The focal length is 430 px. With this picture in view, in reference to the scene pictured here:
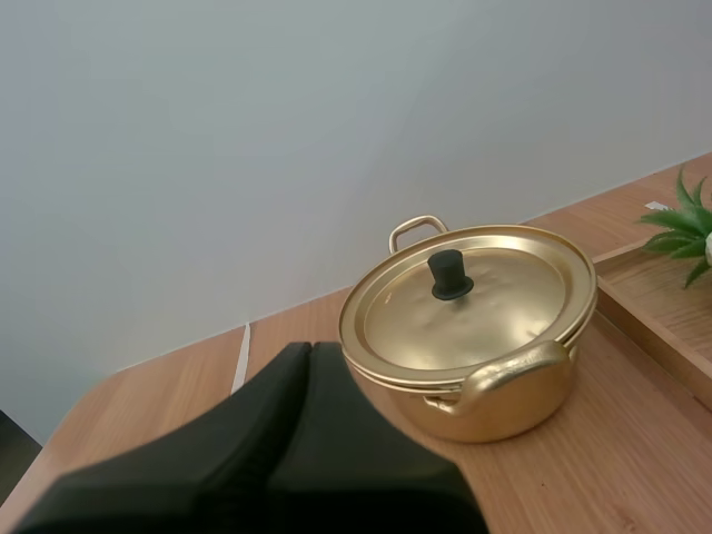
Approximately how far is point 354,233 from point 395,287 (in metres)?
0.17

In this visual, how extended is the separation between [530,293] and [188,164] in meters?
0.34

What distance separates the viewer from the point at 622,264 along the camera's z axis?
0.35m

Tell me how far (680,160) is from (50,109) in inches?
25.97

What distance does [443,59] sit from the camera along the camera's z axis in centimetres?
41.7

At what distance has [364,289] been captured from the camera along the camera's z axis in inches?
13.26

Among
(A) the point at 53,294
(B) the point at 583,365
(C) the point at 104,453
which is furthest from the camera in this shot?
(A) the point at 53,294

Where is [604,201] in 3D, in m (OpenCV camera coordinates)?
(0.266, -0.071, 0.476)

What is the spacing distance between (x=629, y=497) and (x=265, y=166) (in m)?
0.39

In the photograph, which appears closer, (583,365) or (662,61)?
(583,365)

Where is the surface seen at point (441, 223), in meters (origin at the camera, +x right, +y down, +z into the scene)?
(0.066, -0.037, 0.372)

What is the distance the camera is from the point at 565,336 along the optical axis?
21.9 cm

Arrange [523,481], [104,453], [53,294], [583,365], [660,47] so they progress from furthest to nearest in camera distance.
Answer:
[53,294]
[660,47]
[104,453]
[583,365]
[523,481]

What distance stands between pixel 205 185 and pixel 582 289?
36.2 cm

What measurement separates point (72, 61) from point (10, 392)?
40.4 centimetres

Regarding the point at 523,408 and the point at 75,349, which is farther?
the point at 75,349

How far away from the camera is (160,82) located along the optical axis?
397mm

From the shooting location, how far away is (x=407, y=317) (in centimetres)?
28.4

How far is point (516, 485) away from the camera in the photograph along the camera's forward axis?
0.24 m

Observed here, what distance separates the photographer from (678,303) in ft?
0.99

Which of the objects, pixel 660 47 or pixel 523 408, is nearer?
pixel 523 408

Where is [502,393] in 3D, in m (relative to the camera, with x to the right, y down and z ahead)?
(0.073, 0.067, 0.227)

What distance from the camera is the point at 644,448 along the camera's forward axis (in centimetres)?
23.2
